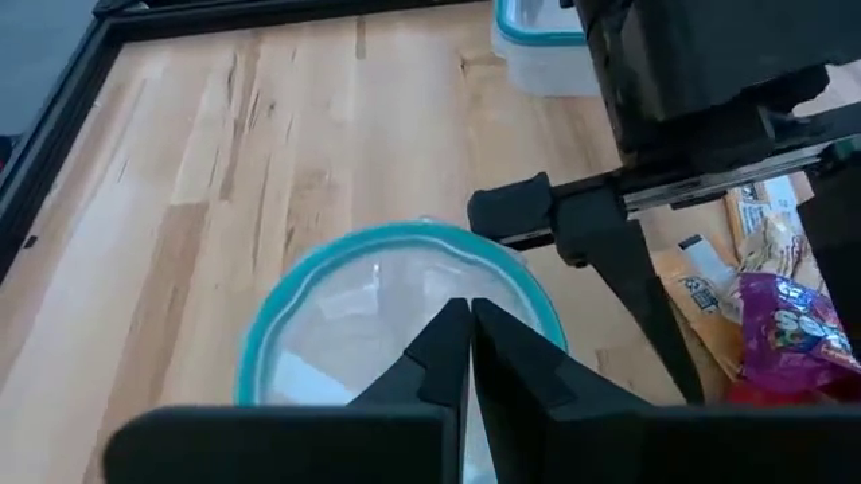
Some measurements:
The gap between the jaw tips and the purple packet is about 15.9 cm.
